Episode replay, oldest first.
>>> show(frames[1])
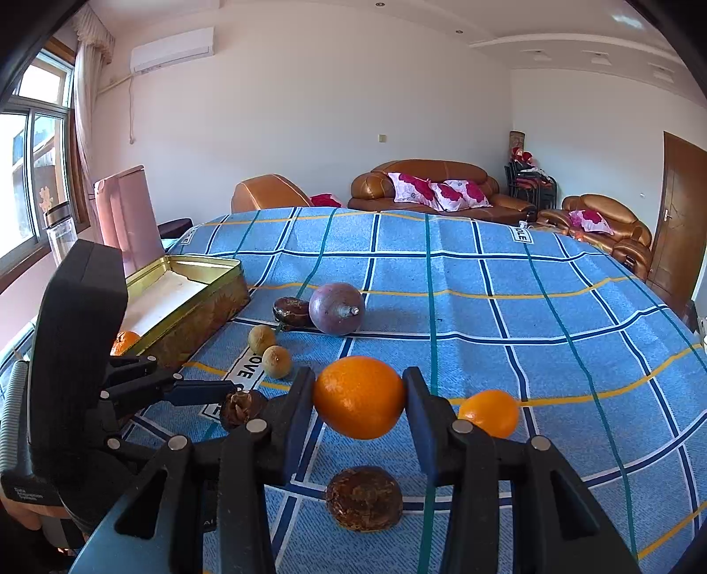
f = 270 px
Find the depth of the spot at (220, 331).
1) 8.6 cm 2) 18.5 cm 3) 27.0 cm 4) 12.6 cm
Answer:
3)
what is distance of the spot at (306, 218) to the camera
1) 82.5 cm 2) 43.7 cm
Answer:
2)
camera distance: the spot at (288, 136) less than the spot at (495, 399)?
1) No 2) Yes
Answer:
1)
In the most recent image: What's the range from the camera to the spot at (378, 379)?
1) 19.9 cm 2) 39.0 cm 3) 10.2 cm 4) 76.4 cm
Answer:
3)
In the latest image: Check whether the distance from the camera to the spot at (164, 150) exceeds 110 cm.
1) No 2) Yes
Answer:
2)
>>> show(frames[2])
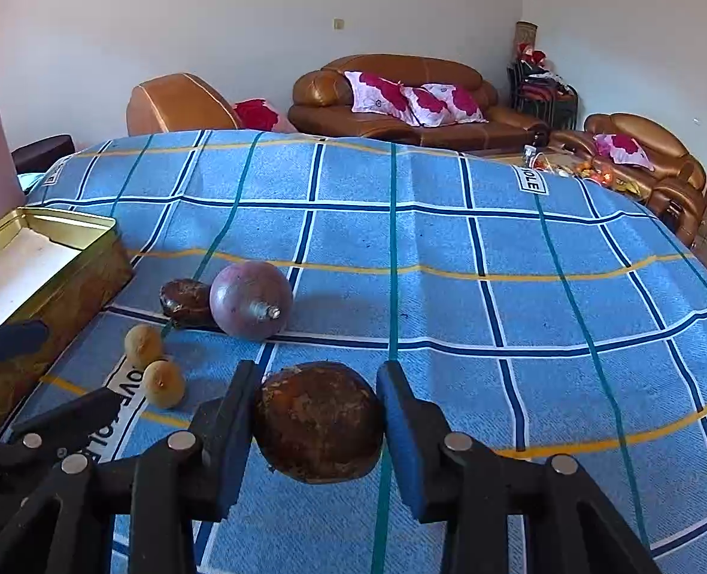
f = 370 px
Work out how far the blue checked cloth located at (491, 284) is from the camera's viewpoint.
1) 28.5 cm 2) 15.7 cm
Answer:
1)
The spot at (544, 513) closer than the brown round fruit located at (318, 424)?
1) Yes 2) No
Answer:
1)
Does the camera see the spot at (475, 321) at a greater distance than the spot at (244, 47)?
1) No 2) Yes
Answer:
1)
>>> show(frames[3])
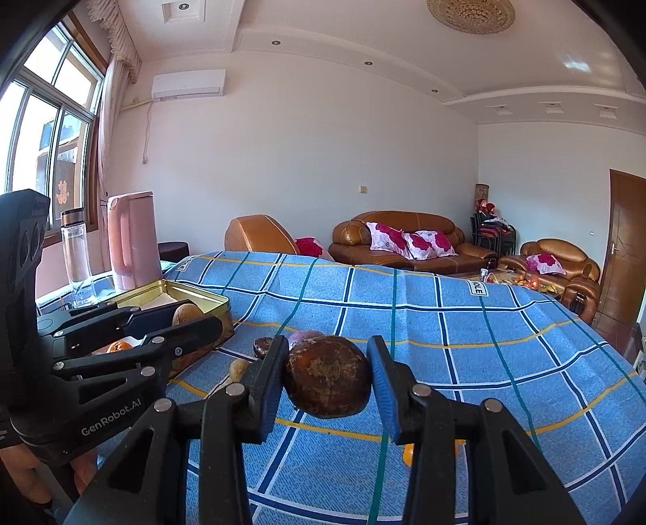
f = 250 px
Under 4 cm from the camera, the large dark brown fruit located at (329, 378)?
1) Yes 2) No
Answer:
2)
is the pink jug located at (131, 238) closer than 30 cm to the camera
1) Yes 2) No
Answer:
2)
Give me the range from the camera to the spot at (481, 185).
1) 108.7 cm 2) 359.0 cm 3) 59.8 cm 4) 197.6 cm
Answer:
2)
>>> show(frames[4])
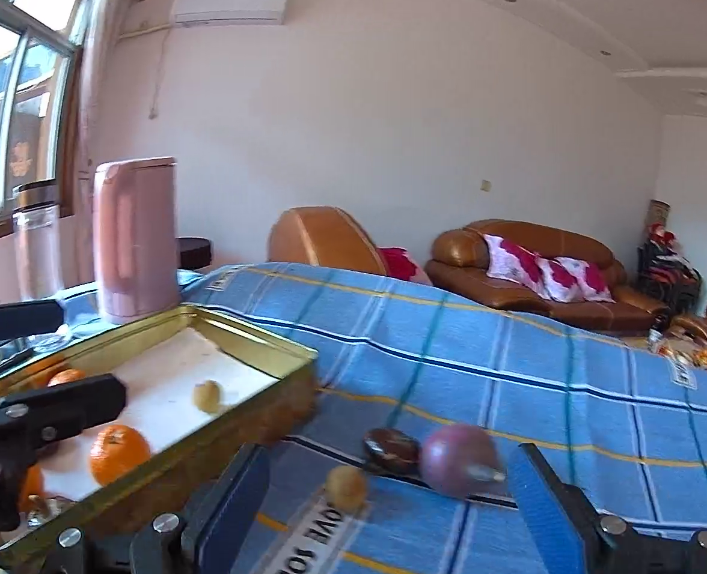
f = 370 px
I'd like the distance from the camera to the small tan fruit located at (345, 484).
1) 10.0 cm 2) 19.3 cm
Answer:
2)
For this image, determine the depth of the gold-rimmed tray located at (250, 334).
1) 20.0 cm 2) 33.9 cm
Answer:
2)
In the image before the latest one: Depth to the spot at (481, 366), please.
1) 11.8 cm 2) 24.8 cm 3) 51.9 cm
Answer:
2)
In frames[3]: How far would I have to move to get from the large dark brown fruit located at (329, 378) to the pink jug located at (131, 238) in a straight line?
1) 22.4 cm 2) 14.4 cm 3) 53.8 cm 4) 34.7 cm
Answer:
3)
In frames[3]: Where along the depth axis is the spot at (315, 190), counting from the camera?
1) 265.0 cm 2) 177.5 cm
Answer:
1)
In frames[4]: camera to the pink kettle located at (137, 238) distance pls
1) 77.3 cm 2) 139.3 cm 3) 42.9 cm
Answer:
3)
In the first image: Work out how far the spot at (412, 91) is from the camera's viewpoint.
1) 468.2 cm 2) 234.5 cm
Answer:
2)
